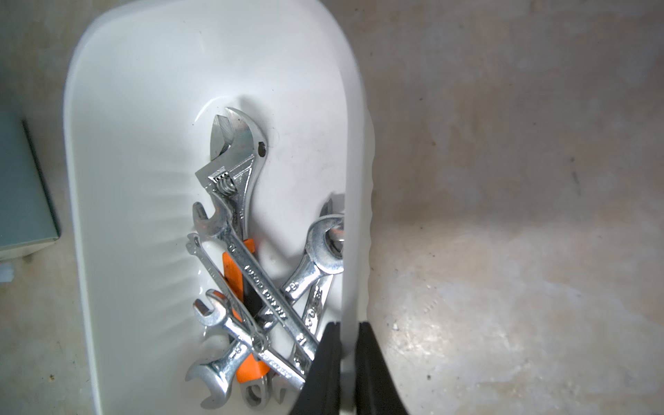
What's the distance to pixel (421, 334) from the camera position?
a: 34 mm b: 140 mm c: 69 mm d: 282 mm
b
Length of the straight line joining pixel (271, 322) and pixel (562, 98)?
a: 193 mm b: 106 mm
a
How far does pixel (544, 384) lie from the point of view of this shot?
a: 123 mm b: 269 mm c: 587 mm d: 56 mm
a
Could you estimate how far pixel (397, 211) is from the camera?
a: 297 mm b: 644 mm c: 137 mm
c
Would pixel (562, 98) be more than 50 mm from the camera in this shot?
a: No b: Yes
b
